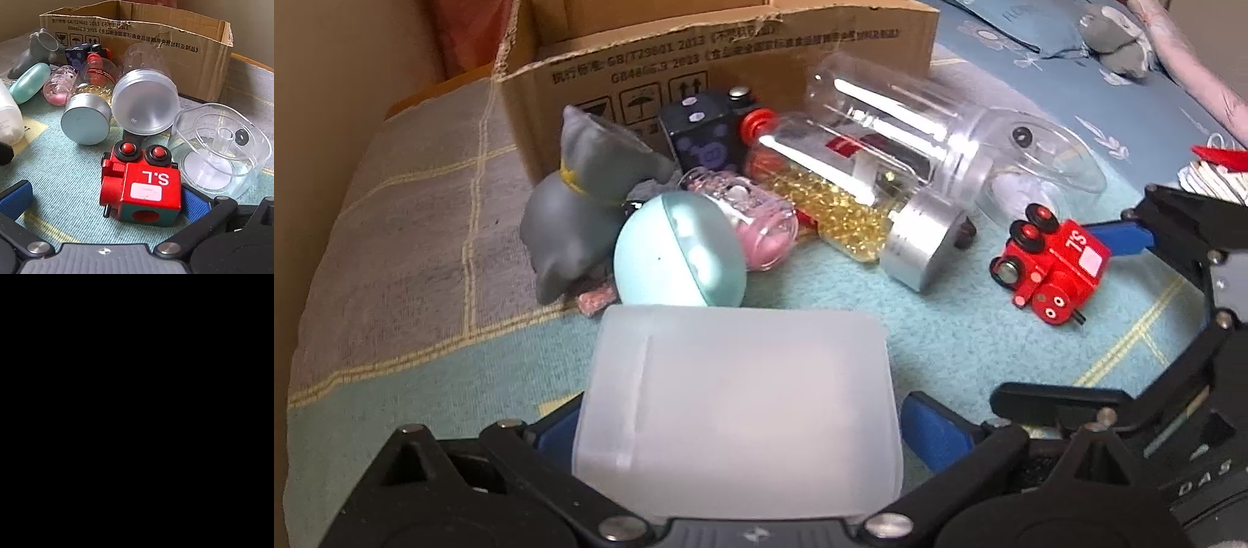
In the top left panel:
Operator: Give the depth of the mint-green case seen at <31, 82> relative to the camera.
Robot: ~21.8 cm
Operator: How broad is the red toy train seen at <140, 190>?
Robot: ~5.0 cm
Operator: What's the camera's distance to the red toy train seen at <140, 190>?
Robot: ~12.5 cm
